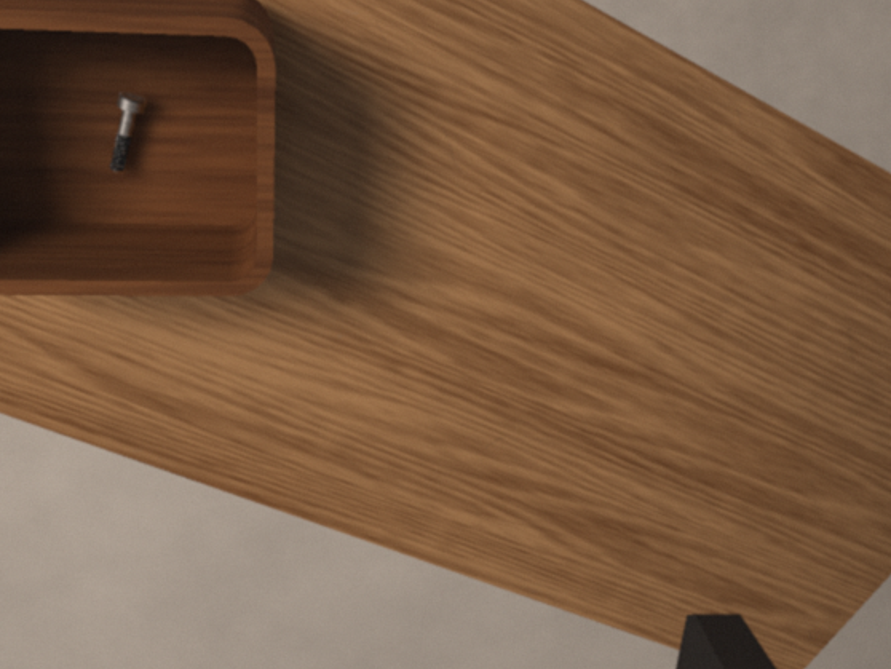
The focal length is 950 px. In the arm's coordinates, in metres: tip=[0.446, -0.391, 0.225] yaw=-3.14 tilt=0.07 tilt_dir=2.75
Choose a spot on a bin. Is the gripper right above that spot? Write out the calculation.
Bin: pixel (48, 133)
Going straight down, the gripper lands at: (285, 119)
Offset right in the picture ≈ -0.080 m
Offset up in the picture ≈ -0.003 m
Picture right, in the arm's axes = (cos(yaw), sin(yaw)) = (cos(-3.14), sin(-3.14)) = (-1.000, -0.002)
Picture up, in the arm's axes = (-sin(yaw), cos(yaw)) = (0.002, -1.000)
Move = offset right × picture right + offset up × picture up = -0.080 × (-1.000, -0.002) + (-0.003) × (0.002, -1.000) = (0.080, 0.003) m
New position = tip + move = (0.446, -0.391) + (0.080, 0.003) = (0.526, -0.388) m
Distance to move = √(0.080² + 0.003²) = 0.080 m
Lined up (within 0.02 m)? 0.080 ≥ 0.02, so no
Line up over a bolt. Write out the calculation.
Bolt: pixel (126, 126)
Going straight down, the gripper lands at: (285, 119)
Offset right in the picture ≈ -0.053 m
Offset up in the picture ≈ 0.001 m
Picture right, in the arm's axes = (cos(yaw), sin(yaw)) = (cos(-3.14), sin(-3.14)) = (-1.000, -0.002)
Picture up, in the arm's axes = (-sin(yaw), cos(yaw)) = (0.002, -1.000)
Move = offset right × picture right + offset up × picture up = -0.053 × (-1.000, -0.002) + 0.001 × (0.002, -1.000) = (0.053, -0.001) m
New position = tip + move = (0.446, -0.391) + (0.053, -0.001) = (0.499, -0.392) m
Distance to move = √(0.053² + (-0.001)²) = 0.053 m
Already lined up (within 0.02 m)? 0.053 ≥ 0.02, so no
